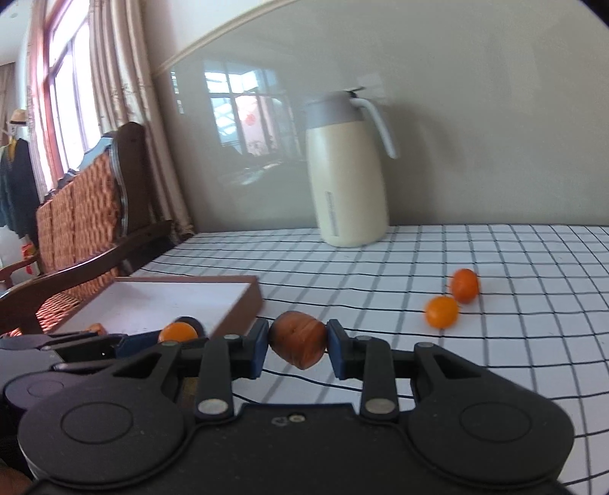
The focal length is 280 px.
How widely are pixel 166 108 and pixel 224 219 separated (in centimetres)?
41.3

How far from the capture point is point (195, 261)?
0.607 meters

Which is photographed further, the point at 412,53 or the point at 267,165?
the point at 267,165

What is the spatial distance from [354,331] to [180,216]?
718 mm

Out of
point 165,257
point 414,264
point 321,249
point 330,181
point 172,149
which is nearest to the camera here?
point 414,264

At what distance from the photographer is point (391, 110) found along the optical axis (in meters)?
0.486

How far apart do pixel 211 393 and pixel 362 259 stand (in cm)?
41.2

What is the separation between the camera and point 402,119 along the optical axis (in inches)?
19.06

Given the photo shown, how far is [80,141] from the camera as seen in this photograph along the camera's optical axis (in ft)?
3.964

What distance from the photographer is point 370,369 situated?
75 mm

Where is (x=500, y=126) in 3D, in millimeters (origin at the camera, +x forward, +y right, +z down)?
(395, 383, -250)

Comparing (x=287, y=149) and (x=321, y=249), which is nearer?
(x=321, y=249)

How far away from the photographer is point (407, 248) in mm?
454

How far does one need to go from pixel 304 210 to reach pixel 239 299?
395mm

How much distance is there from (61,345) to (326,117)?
18.03 inches

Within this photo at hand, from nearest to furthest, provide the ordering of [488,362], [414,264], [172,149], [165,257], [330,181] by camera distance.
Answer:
[488,362] → [414,264] → [330,181] → [165,257] → [172,149]

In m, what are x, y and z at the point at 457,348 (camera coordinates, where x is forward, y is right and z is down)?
(0.233, 0.153, 0.087)

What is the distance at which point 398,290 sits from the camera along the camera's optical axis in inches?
13.79

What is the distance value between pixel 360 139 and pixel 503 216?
333mm

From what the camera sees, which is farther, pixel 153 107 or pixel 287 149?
pixel 153 107

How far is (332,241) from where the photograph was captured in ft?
1.676

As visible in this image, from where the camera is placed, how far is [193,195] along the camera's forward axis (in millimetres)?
826

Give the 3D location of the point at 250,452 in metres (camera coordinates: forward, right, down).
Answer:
(0.044, -0.009, 0.036)
